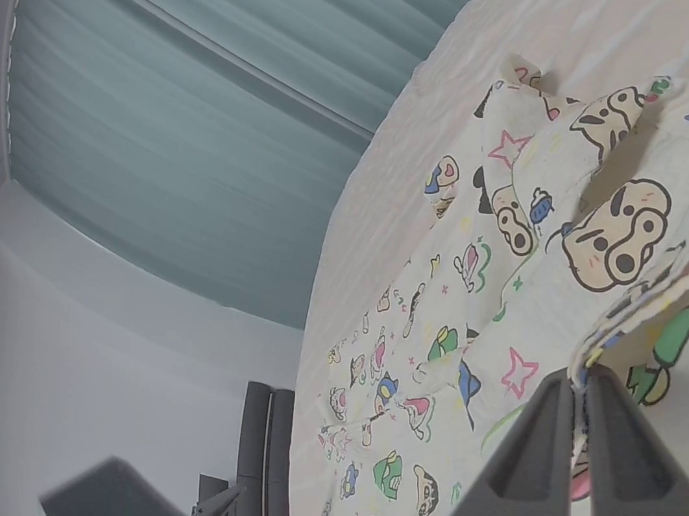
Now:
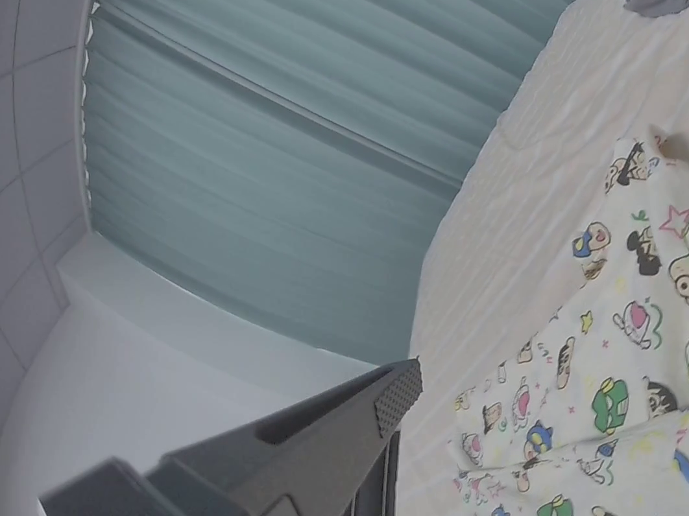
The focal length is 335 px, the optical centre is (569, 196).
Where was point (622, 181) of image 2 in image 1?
[478, 113]
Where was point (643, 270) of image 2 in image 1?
[482, 208]
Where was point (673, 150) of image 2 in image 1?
[541, 85]
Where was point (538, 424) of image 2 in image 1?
[387, 376]
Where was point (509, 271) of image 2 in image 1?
[390, 219]
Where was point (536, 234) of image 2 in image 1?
[417, 180]
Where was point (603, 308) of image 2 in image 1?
[448, 251]
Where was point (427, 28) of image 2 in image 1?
out of view
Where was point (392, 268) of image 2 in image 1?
[302, 222]
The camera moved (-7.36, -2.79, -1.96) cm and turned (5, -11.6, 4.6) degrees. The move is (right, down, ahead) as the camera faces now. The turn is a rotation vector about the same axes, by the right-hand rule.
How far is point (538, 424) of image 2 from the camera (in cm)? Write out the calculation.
In image 1: (387, 376)
Lens distortion: too large to triangulate
Estimated depth: about 31.7 cm
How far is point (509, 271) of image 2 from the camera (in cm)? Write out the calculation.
In image 1: (390, 219)
Lens distortion: too large to triangulate
Estimated depth: about 56.3 cm
